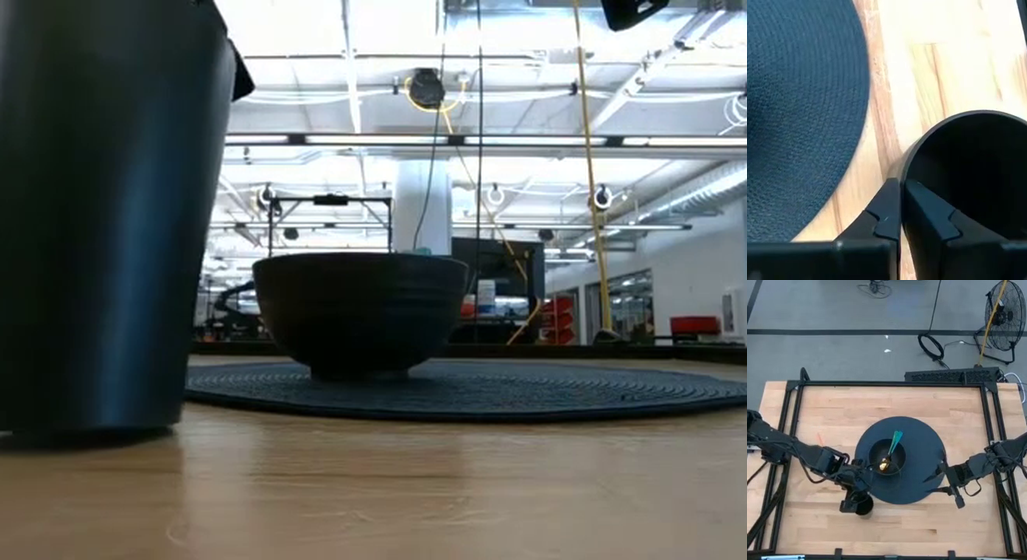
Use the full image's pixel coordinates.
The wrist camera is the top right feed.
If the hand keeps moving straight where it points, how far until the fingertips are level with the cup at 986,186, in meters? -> 0.038 m.
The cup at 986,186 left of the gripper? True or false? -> false
